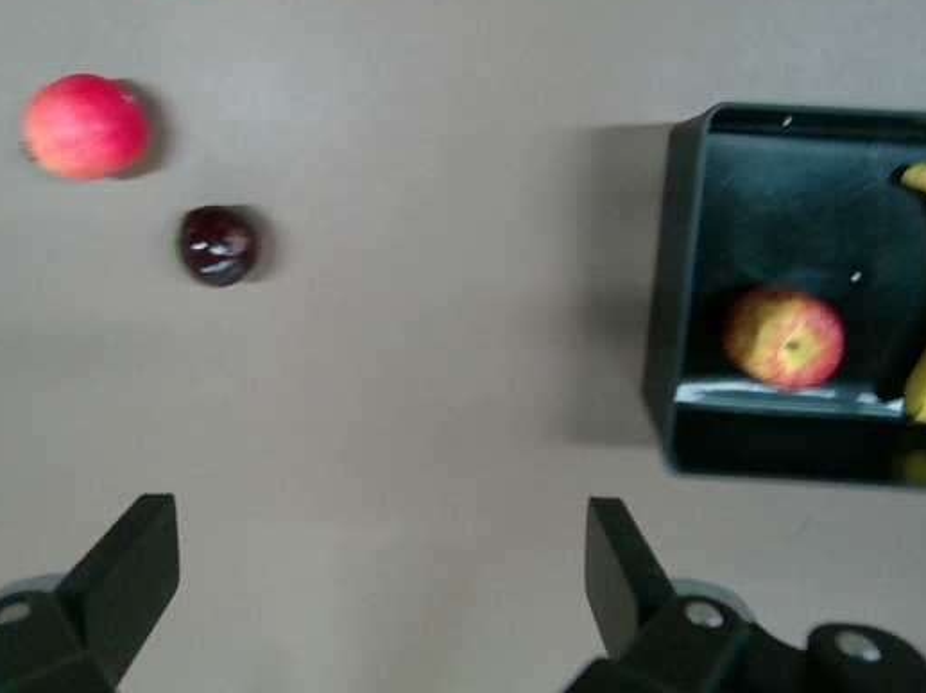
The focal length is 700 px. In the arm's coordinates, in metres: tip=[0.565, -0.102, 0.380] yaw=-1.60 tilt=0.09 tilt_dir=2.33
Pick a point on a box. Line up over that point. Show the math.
Box: at (677, 283)
Spot straight below the gripper: (442, 275)
Gap right in the image ≈ 0.158 m
Gap up in the image ≈ 0.006 m
Image right, in the arm's axes = (cos(yaw), sin(yaw)) = (cos(-1.60), sin(-1.60)) = (-0.029, -1.000)
Image up, in the arm's axes = (-sin(yaw), cos(yaw)) = (1.000, -0.029)
Move = gap right × image right + gap up × image up = 0.158 × (-0.029, -1.000) + 0.006 × (1.000, -0.029) = (0.001, -0.158) m
Goal = tip + move = (0.565, -0.102) + (0.001, -0.158) = (0.566, -0.260) m
Length of the move = √(0.001² + (-0.158)²) = 0.158 m
Lined up already (within 0.02 m)? 0.158 ≥ 0.02, so no
